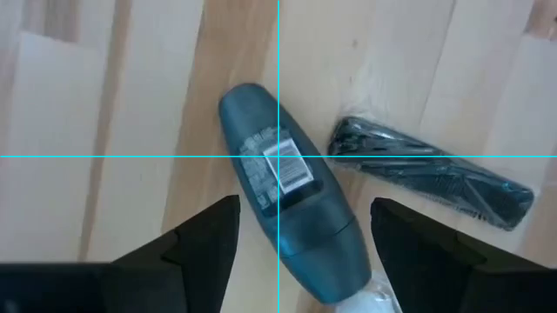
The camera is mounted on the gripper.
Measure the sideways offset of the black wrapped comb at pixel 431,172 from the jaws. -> Right 7.8 cm
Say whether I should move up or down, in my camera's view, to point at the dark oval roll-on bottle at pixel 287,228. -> Down
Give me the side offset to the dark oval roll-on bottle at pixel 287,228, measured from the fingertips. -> Left 0.6 cm
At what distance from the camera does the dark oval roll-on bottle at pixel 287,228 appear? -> 12.8 cm
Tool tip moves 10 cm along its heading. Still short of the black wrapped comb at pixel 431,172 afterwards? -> No
